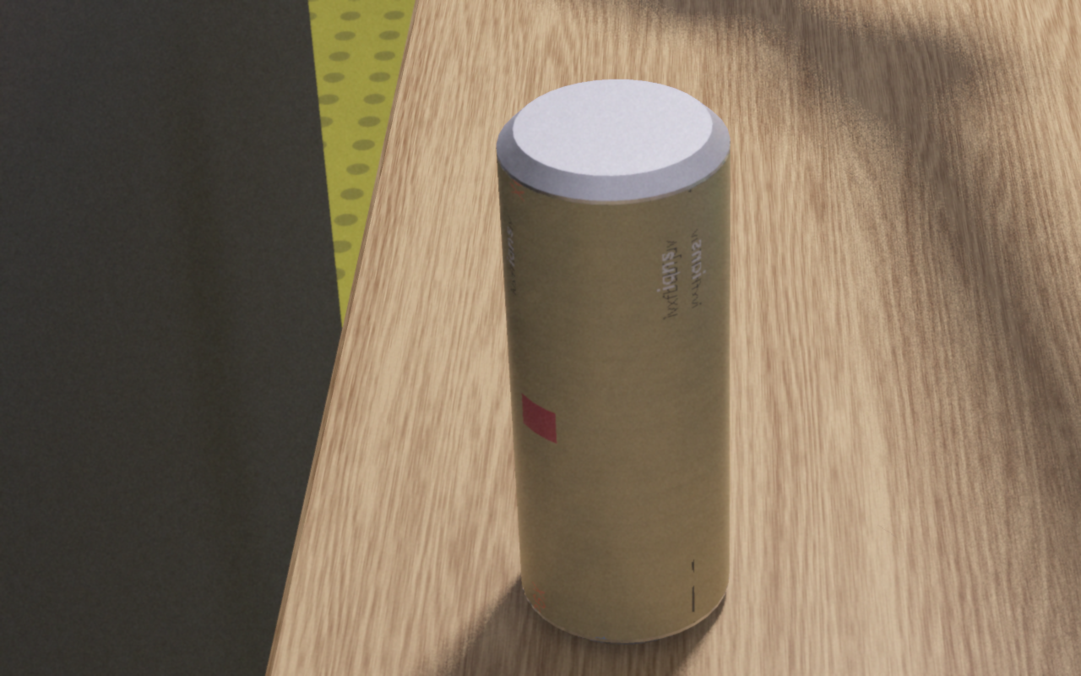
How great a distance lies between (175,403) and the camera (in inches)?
41.67

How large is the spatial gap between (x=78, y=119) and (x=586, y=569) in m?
0.385

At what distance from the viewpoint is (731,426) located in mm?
679

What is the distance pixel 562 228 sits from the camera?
1.759 ft

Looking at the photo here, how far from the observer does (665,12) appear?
2.944 ft

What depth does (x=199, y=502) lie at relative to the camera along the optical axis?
110.8 cm

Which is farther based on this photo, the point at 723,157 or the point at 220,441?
the point at 220,441

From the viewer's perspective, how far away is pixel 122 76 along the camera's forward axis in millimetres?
966

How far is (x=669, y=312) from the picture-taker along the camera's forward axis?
54.8 centimetres

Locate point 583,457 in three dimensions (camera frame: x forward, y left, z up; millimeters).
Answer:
(569, -10, -28)

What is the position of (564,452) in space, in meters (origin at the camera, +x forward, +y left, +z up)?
(0.571, -0.006, -0.027)

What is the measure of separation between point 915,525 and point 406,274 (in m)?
0.193

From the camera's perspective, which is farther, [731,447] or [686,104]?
[731,447]

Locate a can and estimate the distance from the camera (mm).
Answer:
(619,355), 551 mm

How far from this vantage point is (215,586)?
114.4 centimetres

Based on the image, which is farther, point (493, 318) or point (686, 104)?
point (493, 318)

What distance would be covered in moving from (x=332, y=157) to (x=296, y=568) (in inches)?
61.09

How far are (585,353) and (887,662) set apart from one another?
0.114 m
